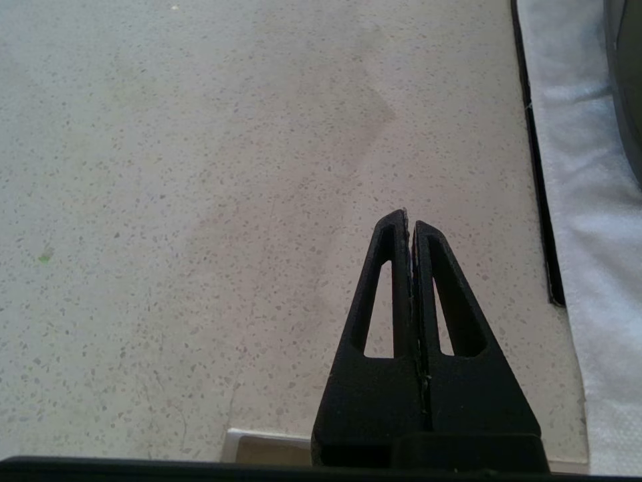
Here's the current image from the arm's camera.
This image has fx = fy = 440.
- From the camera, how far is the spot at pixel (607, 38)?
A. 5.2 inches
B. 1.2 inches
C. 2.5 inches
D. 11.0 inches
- D
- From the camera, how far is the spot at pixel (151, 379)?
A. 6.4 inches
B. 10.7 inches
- B
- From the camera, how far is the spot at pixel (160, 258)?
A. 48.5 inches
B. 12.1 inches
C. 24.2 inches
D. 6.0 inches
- B
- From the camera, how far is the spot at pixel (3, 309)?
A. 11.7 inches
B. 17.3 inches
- A
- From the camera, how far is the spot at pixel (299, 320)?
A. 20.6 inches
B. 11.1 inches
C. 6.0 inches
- B
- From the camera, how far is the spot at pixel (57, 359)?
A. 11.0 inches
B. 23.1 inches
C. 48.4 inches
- A
